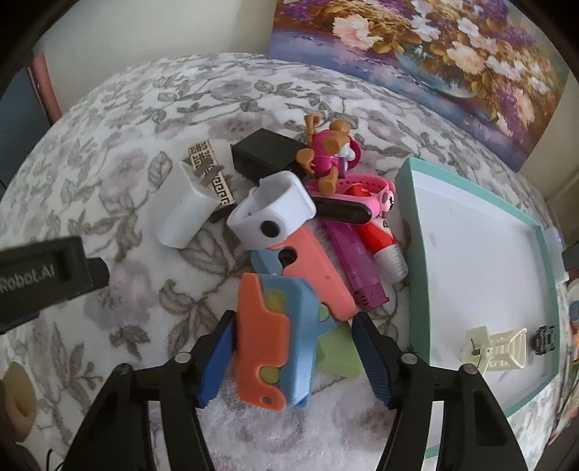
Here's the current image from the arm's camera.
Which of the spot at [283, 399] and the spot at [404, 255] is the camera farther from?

the spot at [404, 255]

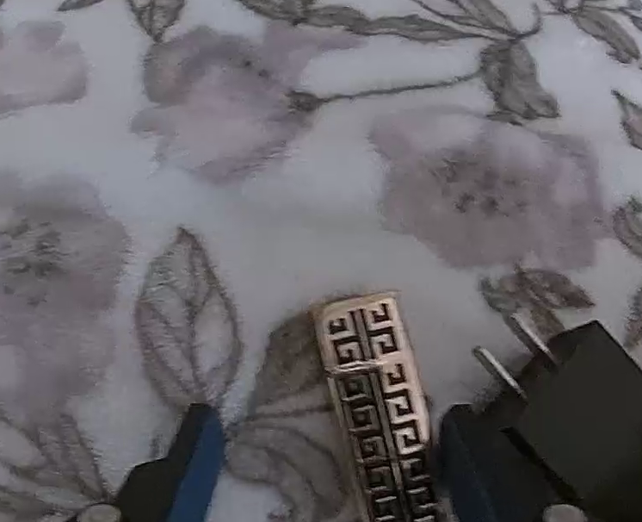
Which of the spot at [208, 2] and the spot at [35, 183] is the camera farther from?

the spot at [208, 2]

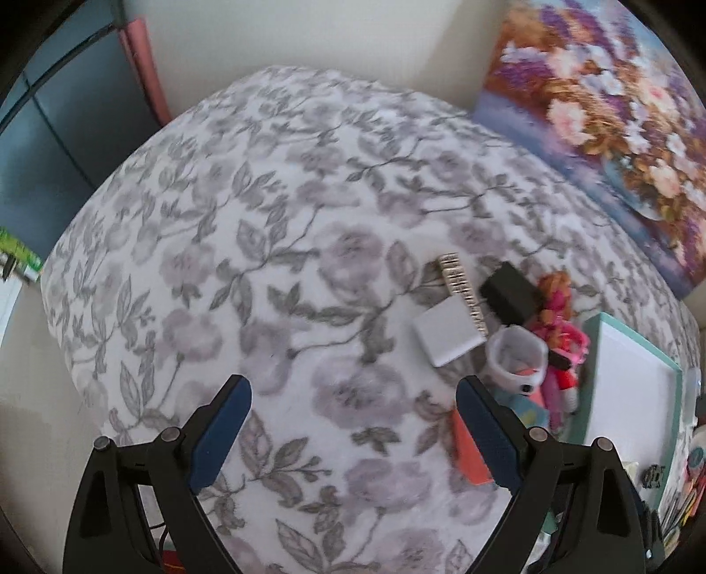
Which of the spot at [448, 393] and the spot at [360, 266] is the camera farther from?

the spot at [360, 266]

